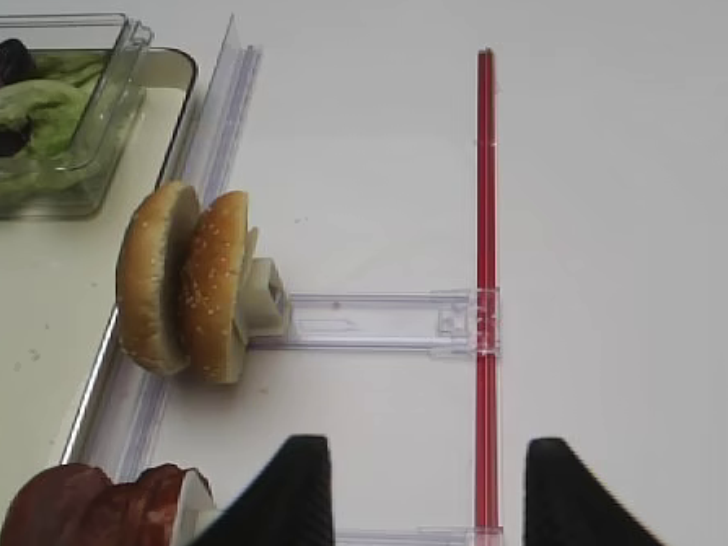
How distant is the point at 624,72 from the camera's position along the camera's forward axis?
0.521 metres

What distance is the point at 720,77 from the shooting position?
1.670 ft

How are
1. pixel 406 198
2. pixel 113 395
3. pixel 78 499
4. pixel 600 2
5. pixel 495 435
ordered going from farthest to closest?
pixel 600 2 → pixel 406 198 → pixel 113 395 → pixel 495 435 → pixel 78 499

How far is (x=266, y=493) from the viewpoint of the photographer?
98 millimetres

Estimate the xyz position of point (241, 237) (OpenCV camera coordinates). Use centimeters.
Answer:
(-5.3, -1.6, 35.3)

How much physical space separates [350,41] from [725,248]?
11.59 inches

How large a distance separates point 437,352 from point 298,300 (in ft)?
0.269

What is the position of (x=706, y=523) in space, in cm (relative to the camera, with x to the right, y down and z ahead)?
(14.7, 10.8, 33.2)

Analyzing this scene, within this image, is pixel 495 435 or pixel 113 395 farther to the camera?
pixel 113 395

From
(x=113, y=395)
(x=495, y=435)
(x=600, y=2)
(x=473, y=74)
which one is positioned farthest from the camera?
(x=600, y=2)

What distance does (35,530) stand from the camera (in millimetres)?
303

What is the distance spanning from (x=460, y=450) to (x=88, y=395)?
17.5 cm

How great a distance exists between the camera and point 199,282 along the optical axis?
0.350 meters

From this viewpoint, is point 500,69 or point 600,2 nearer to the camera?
point 500,69

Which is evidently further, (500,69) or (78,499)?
(500,69)

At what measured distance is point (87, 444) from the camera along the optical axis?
385 millimetres

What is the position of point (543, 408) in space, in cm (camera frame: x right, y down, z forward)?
(8.6, 6.5, 37.5)

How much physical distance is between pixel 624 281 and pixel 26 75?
1.283 feet

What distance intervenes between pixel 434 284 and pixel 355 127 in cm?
13.7

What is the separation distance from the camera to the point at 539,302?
16.26 inches

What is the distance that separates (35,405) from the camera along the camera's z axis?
1.330ft

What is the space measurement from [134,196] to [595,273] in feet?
0.898

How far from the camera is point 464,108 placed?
1.684 feet
